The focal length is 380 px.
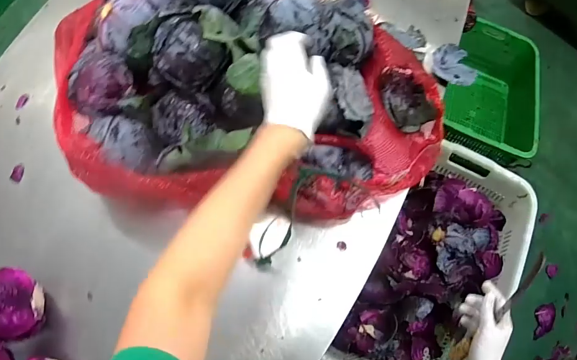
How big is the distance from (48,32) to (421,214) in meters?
1.072

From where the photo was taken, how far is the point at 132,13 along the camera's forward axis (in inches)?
20.86

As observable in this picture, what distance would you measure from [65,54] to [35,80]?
0.229 metres

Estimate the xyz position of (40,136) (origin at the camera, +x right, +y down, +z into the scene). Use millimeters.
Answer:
(-521, -95, 684)

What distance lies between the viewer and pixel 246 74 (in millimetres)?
539

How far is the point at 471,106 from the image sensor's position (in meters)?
1.471

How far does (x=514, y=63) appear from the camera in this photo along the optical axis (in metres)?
1.282

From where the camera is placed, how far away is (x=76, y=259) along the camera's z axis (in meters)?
0.579

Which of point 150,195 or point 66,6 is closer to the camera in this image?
point 150,195

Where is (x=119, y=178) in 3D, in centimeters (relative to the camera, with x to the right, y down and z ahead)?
(-23.9, -0.1, 50.6)

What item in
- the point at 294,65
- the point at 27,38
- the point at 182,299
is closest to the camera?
the point at 182,299

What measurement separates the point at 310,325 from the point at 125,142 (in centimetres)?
39.5

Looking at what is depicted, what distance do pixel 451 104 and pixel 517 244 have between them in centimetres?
86.3

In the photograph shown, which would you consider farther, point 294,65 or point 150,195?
point 150,195

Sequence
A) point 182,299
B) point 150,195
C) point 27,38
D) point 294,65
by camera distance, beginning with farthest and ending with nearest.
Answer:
point 27,38 → point 150,195 → point 294,65 → point 182,299

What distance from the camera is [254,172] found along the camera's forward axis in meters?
0.376

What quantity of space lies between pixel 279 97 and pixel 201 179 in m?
0.190

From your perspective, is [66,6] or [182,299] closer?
[182,299]

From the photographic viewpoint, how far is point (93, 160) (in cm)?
48.5

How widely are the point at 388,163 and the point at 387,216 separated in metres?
0.084

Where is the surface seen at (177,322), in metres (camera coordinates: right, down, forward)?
(-0.090, 0.122, 0.297)

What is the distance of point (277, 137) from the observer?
395 mm

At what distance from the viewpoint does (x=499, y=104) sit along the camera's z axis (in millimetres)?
1441
